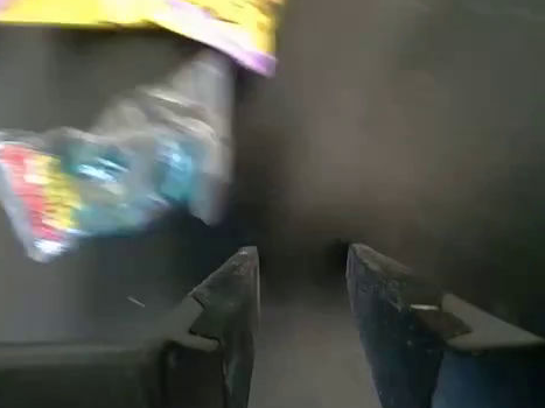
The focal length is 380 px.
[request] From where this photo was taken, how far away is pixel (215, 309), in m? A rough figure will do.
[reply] 0.07 metres
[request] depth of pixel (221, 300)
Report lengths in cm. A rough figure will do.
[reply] 7 centimetres
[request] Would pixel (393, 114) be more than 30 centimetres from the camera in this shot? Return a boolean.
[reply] false
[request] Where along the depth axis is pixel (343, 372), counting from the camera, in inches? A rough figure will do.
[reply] 5 inches
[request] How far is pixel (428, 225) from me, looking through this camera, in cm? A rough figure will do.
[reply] 12 centimetres
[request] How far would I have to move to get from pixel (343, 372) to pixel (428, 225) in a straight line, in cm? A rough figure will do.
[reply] 5 centimetres
